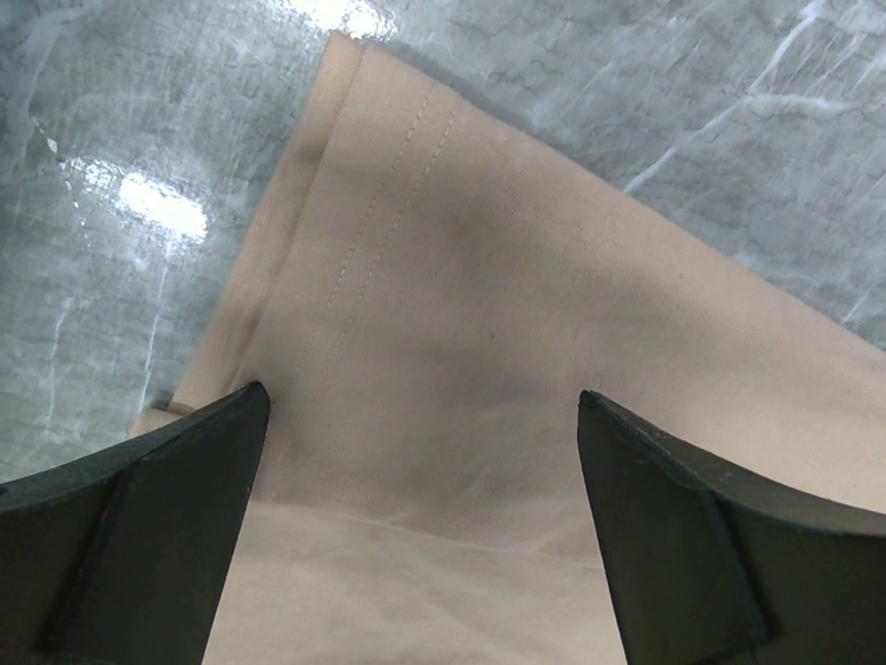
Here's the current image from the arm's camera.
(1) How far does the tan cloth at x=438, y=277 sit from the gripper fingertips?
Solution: About 3.4 cm.
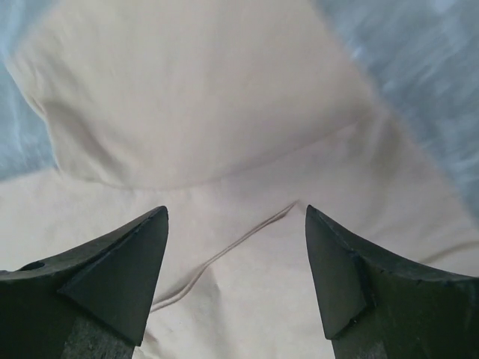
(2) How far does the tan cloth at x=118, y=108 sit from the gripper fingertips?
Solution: About 11.3 cm.
